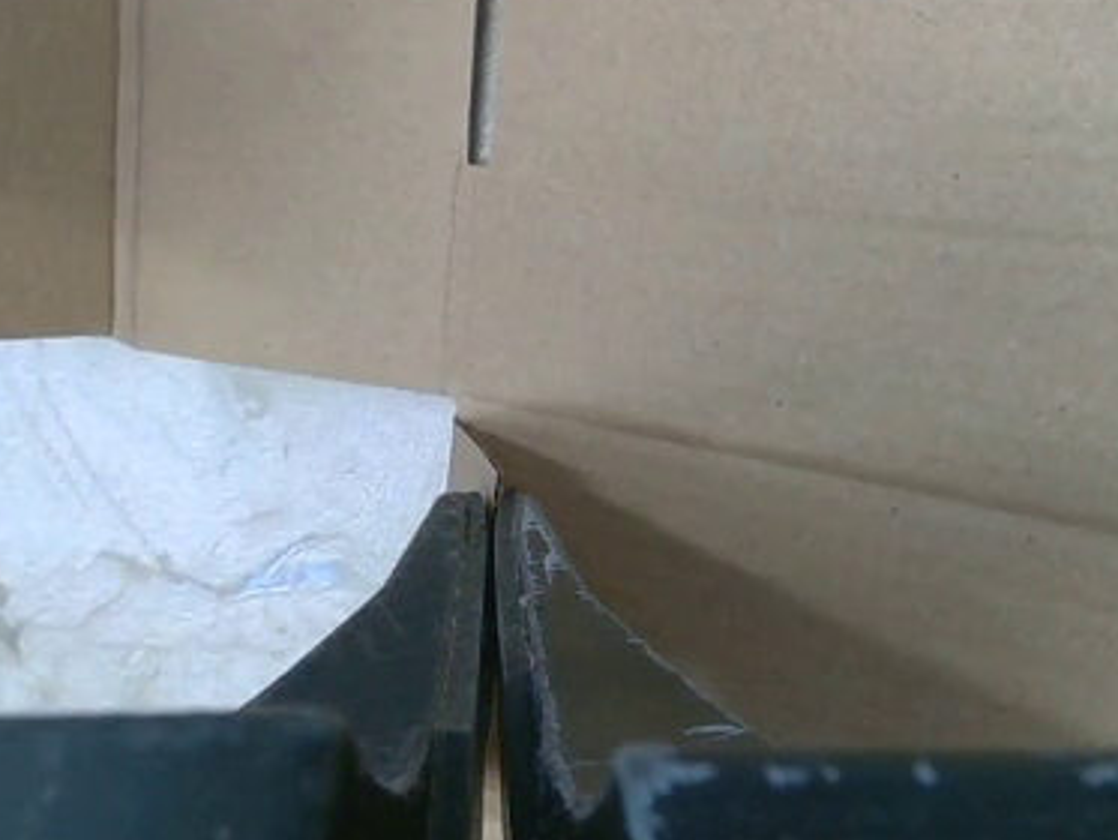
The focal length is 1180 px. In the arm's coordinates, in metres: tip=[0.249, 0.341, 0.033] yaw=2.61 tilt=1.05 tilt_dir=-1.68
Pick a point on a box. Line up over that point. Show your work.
Box: pixel (774, 70)
Going straight down, the gripper lands at: (572, 514)
Error right in the image: about 0.033 m
Error up in the image: about 0.055 m
Image right, in the arm's axes = (cos(yaw), sin(yaw)) = (cos(2.61), sin(2.61)) = (-0.862, 0.507)
Image up, in the arm's axes = (-sin(yaw), cos(yaw)) = (-0.507, -0.862)
Move = error right * image right + error up * image up = 0.033 * (-0.862, 0.507) + 0.055 * (-0.507, -0.862) = (-0.056, -0.031) m
New position = tip + move = (0.249, 0.341) + (-0.056, -0.031) = (0.193, 0.310) m
Distance to move = sqrt((-0.056)^2 + (-0.031)^2) = 0.064 m
Already lined up (within 0.02 m)? 0.064 >= 0.02, so no
